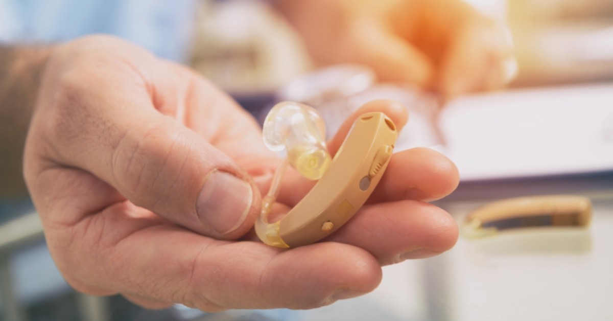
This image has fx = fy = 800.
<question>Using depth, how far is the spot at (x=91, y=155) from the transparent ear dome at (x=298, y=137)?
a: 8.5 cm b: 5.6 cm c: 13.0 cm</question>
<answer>b: 5.6 cm</answer>
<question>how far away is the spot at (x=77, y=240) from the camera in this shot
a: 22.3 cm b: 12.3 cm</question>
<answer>a: 22.3 cm</answer>
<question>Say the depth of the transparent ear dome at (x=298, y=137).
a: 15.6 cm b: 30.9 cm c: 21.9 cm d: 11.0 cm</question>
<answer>c: 21.9 cm</answer>
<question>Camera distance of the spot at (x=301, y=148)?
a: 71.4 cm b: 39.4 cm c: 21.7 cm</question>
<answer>c: 21.7 cm</answer>
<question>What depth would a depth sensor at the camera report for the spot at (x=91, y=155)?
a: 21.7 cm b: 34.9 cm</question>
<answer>a: 21.7 cm</answer>
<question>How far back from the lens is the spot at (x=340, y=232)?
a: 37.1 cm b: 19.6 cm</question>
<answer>b: 19.6 cm</answer>
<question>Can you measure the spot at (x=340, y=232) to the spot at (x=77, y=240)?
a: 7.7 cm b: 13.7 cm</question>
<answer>a: 7.7 cm</answer>
